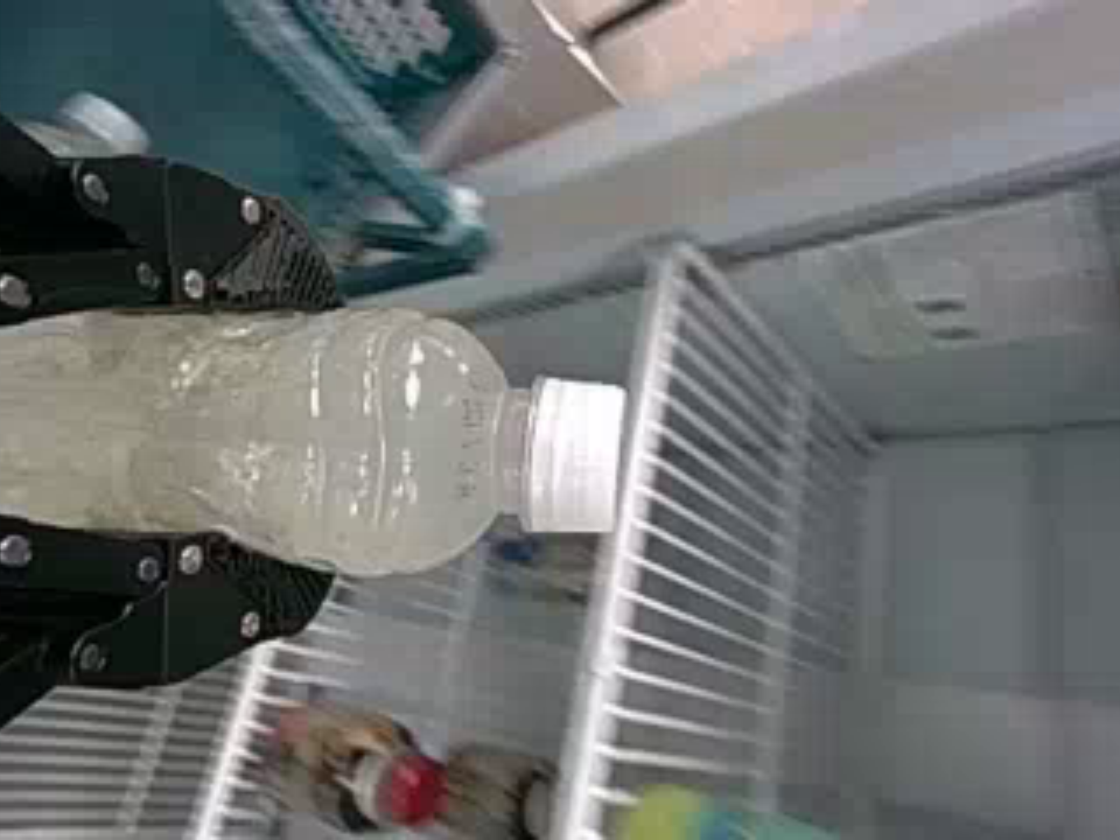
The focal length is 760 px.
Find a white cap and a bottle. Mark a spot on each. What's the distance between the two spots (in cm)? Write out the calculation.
White cap: pixel (572, 477), depth ≈ 14.5 cm
Bottle: pixel (330, 435), depth ≈ 13.2 cm
Gap in the image plane ≈ 4.2 cm
Depth gap = 14.5 − 13.2 = 1.3 cm
Distance = √(gap in the image plane² + depth gap²) = √(4.2² + 1.3²) = 4.4 cm
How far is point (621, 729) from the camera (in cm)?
35.0
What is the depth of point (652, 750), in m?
0.36
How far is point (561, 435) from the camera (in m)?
0.14
